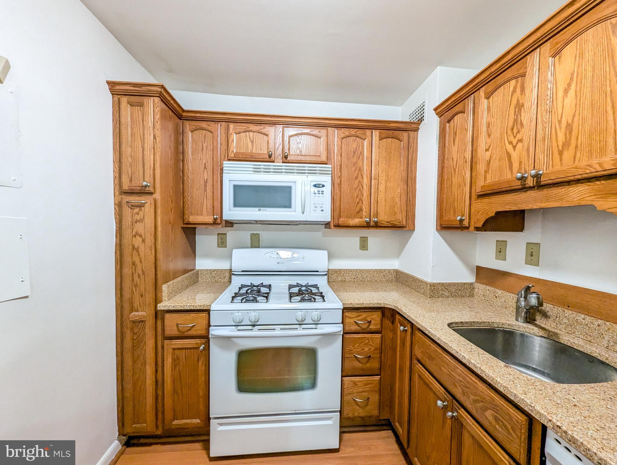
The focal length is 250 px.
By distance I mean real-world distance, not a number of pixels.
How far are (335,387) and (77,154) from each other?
1928 mm

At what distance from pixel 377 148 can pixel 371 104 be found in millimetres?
574

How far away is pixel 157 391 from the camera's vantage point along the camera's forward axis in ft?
5.17

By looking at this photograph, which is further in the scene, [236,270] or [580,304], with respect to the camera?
[236,270]

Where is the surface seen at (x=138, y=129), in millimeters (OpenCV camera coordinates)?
(-1019, -617, 1501)

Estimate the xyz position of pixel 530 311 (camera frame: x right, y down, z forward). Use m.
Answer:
(1.17, 0.41, 1.32)

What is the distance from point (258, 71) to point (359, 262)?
1.74 metres

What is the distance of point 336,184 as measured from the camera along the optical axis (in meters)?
1.98

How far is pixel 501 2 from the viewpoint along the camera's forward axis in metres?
1.23

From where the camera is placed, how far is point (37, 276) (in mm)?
1042

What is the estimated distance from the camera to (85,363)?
129cm

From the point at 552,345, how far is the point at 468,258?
74 cm

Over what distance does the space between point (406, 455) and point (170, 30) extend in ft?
9.58

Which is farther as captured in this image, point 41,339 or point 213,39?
point 213,39

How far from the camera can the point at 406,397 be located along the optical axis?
1.51 metres

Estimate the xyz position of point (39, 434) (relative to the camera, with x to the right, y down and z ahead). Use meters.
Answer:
(-1.12, 0.84, 1.05)

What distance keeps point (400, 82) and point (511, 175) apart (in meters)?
1.18

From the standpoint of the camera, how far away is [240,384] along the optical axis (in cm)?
155

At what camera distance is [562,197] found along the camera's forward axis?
95 centimetres

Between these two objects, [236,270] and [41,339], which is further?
[236,270]

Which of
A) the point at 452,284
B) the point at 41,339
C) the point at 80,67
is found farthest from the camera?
the point at 452,284

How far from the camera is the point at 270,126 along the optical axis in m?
1.91

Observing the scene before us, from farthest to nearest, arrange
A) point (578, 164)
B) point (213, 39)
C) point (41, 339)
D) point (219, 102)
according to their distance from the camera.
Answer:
point (219, 102) > point (213, 39) > point (41, 339) > point (578, 164)
